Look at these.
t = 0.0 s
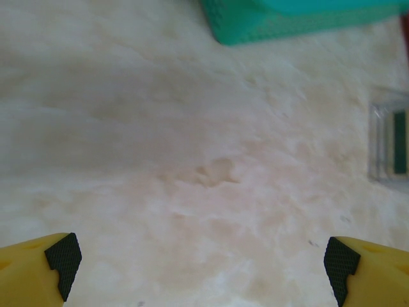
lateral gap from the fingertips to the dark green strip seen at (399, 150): Right by 25.1 centimeters.
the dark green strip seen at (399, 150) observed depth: 31.6 centimeters.
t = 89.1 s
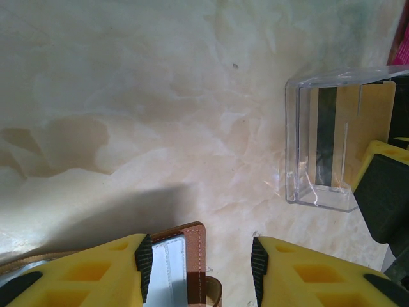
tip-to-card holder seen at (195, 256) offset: Left by 0.3 centimeters; down by 3.7 centimeters; forward by 2.9 centimeters.
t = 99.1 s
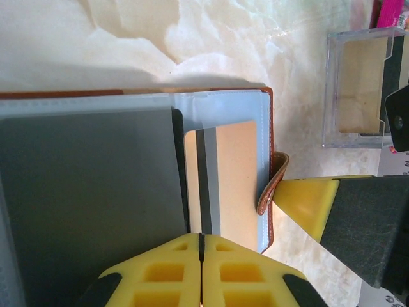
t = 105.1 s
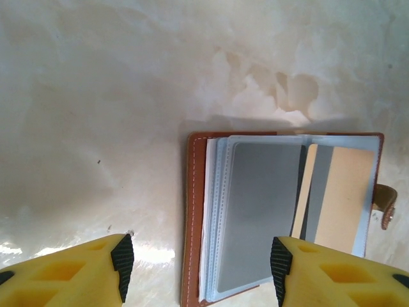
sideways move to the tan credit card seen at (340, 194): Right by 9.7 centimeters.
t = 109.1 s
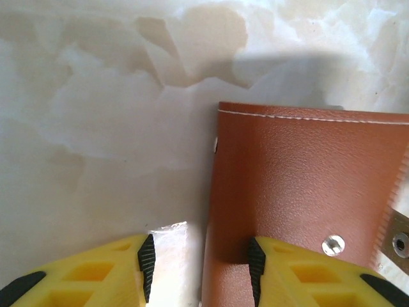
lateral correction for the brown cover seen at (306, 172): Right by 3.8 centimeters.
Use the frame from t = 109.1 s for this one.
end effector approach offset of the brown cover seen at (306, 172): 1.0 centimeters.
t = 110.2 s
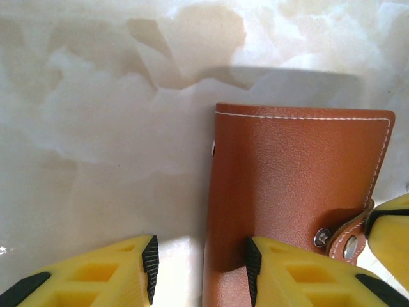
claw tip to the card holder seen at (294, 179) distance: 4.2 centimeters.
